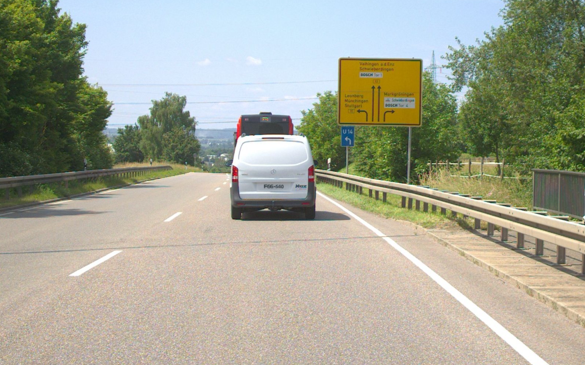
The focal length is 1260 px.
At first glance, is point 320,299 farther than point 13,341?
Yes

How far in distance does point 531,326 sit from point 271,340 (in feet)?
7.84

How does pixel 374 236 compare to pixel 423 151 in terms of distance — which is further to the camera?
pixel 423 151

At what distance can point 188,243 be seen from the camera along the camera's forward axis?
20.8 m

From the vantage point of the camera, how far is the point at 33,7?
5269 cm

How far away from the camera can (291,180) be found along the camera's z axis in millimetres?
26422

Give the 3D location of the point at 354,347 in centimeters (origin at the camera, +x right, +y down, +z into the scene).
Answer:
(48, 127, 977)

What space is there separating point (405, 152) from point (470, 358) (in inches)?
2192

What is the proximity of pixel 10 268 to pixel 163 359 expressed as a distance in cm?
779

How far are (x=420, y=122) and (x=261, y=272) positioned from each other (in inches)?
1629

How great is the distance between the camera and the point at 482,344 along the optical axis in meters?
9.94

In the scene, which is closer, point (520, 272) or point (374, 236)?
point (520, 272)

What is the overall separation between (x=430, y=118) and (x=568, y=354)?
155ft

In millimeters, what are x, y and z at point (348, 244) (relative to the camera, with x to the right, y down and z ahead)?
(909, 1002, 20618)

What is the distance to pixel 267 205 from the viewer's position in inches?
1038

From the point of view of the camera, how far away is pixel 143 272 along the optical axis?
15695 mm

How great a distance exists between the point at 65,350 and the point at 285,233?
537 inches

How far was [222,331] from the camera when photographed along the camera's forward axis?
1075 cm

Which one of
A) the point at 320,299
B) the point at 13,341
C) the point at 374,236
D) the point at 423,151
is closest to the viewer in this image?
the point at 13,341

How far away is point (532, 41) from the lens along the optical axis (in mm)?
34534

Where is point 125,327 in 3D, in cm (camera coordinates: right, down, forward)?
(-143, 123, 1084)

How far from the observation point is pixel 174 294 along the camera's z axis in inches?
524

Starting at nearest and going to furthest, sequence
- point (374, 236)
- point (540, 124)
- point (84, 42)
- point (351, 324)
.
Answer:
point (351, 324) → point (374, 236) → point (540, 124) → point (84, 42)
